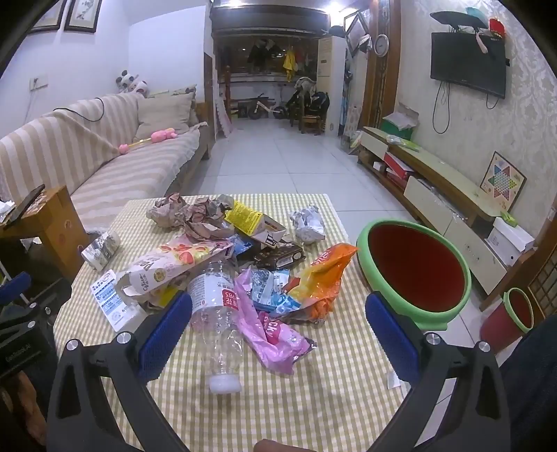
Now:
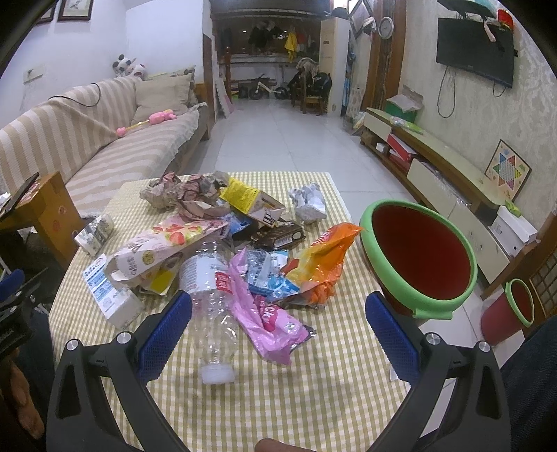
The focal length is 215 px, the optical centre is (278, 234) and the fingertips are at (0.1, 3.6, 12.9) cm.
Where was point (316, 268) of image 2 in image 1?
[316, 285]
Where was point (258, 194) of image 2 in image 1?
[261, 217]
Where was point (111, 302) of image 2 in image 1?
[120, 316]
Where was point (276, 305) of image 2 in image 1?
[279, 320]
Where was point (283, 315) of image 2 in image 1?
[286, 329]
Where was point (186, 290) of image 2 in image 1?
[195, 306]
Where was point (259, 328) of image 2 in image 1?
[264, 341]
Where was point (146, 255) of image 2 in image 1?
[157, 273]
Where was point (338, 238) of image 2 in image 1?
[336, 257]
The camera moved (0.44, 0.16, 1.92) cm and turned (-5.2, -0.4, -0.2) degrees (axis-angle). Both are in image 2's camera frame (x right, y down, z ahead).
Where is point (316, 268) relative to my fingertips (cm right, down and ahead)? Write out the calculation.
In image 1: (316, 285)
Lens distortion: small
With the camera's turn undone = (316, 285) rotated by (5.2, 0.4, 0.2) degrees = (317, 265)
Disparity in y = 265 − 268 = -3 px, too small to triangulate
Depth ≈ 21.5 cm
Right of the camera = (x − centre x) × depth / focal length = (316 − 278) × 21.5 / 215 = 3.8 cm
Down from the camera = (y − centre y) × depth / focal length = (268 − 234) × 21.5 / 215 = 3.4 cm
From the fingertips = (right, down, depth) − fingertips = (3.8, 3.4, 21.5) − (0.1, 3.6, 12.9) = (3.7, -0.2, 8.6) cm
Would closing now pinch that exact spot? no
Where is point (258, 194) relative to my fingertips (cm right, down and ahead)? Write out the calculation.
In image 1: (261, 217)
Lens distortion: small
With the camera's turn undone = (261, 217) rotated by (5.2, 0.4, 0.2) degrees = (262, 197)
Disparity in x = 262 − 258 = 4 px, too small to triangulate
Depth ≈ 27.1 cm
Right of the camera = (x − centre x) × depth / focal length = (258 − 278) × 27.1 / 215 = -2.5 cm
Down from the camera = (y − centre y) × depth / focal length = (194 − 234) × 27.1 / 215 = -5.0 cm
From the fingertips = (right, down, depth) − fingertips = (-2.5, -5.0, 27.1) − (0.1, 3.6, 12.9) = (-2.6, -8.6, 14.2) cm
Would closing now pinch that exact spot? no
